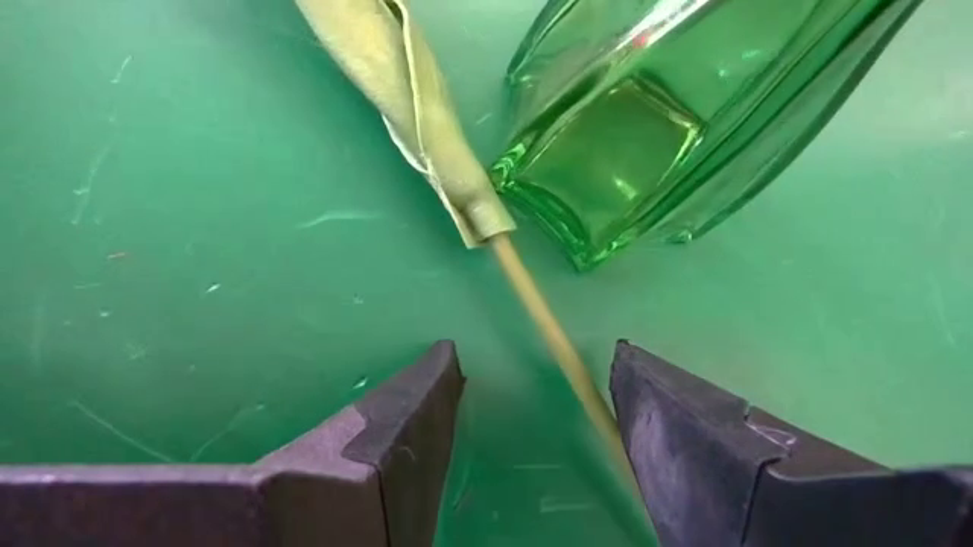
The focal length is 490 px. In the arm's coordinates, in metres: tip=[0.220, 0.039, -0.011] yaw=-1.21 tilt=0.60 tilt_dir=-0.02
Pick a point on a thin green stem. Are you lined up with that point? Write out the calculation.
Thin green stem: pixel (555, 342)
Where the gripper would land if lowered straight down: (530, 364)
Offset right in the image: about 0.006 m
Offset up in the image: about 0.005 m
Image right, in the arm's axes = (cos(yaw), sin(yaw)) = (cos(-1.21), sin(-1.21)) = (0.353, -0.936)
Image up, in the arm's axes = (-sin(yaw), cos(yaw)) = (0.936, 0.353)
Move = offset right * image right + offset up * image up = 0.006 * (0.353, -0.936) + 0.005 * (0.936, 0.353) = (0.007, -0.004) m
New position = tip + move = (0.220, 0.039) + (0.007, -0.004) = (0.227, 0.035) m
Length of the move = sqrt(0.007^2 + (-0.004)^2) = 0.008 m
Lined up (within 0.02 m)? 0.008 < 0.02, so yes
